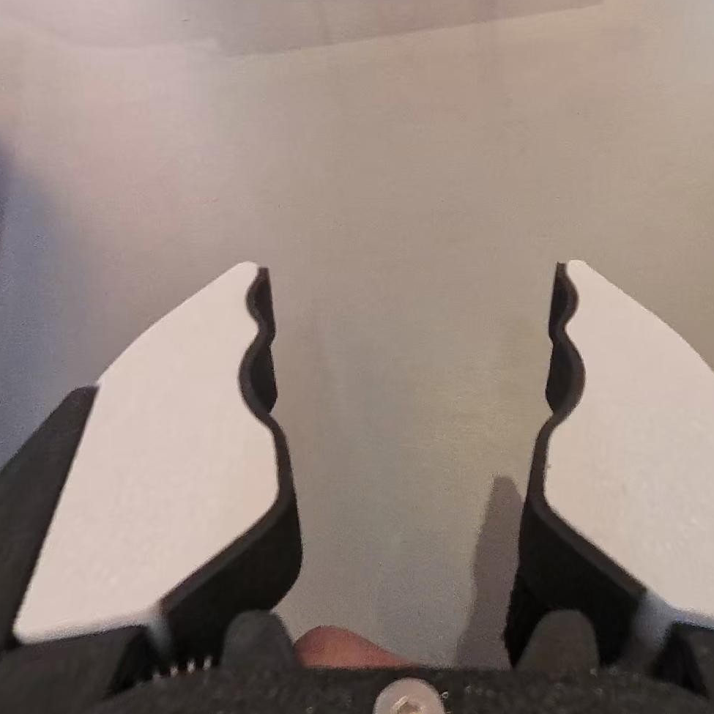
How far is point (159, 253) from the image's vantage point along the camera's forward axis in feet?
0.78

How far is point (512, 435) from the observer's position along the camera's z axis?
186 mm

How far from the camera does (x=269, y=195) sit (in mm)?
249

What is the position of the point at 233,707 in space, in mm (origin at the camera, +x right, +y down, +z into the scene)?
(-10, 29, 54)

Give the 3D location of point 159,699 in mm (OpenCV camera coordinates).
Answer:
(-16, 29, 55)

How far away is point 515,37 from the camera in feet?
0.98

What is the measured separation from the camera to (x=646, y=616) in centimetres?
6.2

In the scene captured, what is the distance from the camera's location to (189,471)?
0.08m

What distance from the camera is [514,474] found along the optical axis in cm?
17.9

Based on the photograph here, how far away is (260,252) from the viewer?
0.767 ft

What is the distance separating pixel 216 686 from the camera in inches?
2.17
